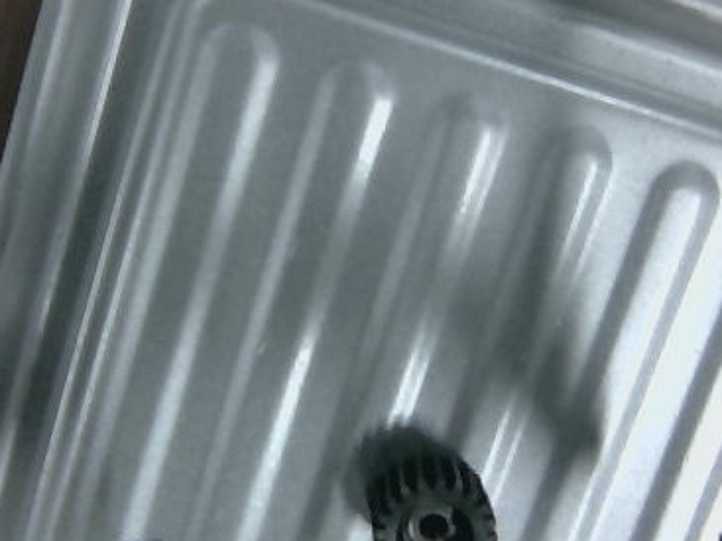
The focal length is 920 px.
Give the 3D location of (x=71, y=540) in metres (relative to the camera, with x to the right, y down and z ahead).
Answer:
(-0.052, 0.048, 0.166)

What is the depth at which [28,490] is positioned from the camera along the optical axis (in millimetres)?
164

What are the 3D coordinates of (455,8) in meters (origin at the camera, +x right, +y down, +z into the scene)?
(0.016, -0.043, 0.150)

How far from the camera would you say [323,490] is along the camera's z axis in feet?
0.547

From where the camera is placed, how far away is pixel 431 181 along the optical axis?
6.15 inches

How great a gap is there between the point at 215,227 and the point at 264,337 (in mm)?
21

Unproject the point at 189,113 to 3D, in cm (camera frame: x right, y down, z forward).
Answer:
(-2.8, -2.6, 15.2)

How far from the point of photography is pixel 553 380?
16.5 centimetres

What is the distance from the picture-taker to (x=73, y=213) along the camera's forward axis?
15.4 cm

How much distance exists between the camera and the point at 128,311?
15.8cm

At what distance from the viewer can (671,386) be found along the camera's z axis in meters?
0.166

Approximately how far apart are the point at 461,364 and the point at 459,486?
0.069 ft

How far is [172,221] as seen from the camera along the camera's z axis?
155 millimetres

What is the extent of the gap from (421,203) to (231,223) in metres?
0.033

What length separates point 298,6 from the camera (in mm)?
149

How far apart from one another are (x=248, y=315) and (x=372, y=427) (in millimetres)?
30

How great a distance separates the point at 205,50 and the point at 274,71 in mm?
12

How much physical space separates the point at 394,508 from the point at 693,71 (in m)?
0.090
